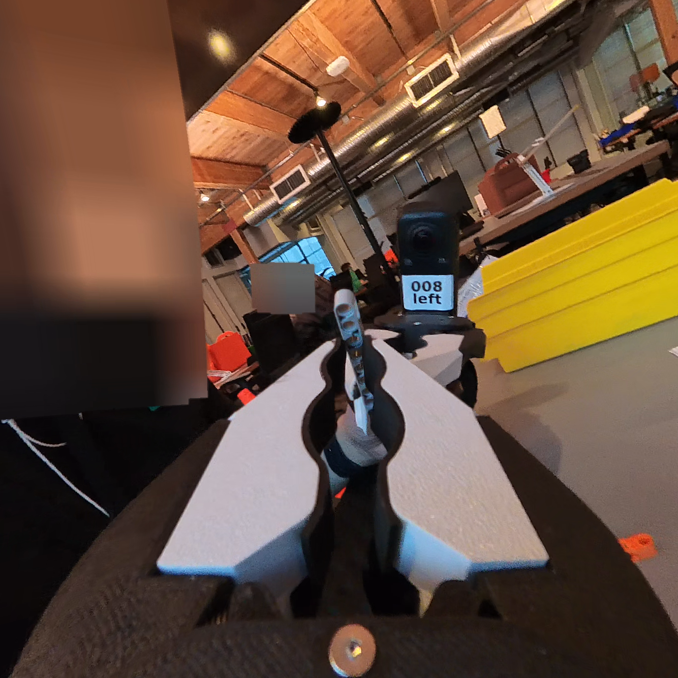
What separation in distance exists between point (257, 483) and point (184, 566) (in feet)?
0.062

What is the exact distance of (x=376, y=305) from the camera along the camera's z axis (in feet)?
15.079

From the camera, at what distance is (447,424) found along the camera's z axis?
3.55 inches

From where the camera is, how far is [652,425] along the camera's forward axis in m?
0.253

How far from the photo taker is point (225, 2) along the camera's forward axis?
2.989 m

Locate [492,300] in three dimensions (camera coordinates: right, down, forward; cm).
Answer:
(16.6, -3.9, 42.4)

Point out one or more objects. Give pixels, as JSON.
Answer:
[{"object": "dark pin", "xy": [357, 363]}]

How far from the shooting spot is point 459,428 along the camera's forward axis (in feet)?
0.292

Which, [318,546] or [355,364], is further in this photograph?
[355,364]

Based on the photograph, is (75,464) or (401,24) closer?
(75,464)

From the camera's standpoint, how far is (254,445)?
0.087 m

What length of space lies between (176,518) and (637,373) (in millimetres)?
377

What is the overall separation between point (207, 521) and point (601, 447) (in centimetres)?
28.3

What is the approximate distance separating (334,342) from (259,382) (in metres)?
2.780

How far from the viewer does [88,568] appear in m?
0.063

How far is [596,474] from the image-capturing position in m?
0.239

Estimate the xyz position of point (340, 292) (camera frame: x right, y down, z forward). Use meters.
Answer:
(0.001, -0.014, 0.134)

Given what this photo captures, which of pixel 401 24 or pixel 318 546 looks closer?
pixel 318 546
